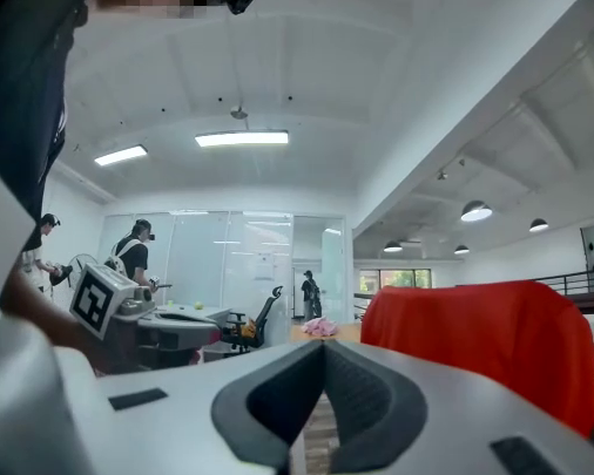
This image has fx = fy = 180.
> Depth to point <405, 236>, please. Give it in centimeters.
572.9 cm
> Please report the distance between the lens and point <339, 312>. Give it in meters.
2.967 m
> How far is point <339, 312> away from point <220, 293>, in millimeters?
2160 mm
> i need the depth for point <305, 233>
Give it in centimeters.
346.3 cm
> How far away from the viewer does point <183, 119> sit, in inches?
107.6 in
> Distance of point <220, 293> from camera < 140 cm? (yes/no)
no
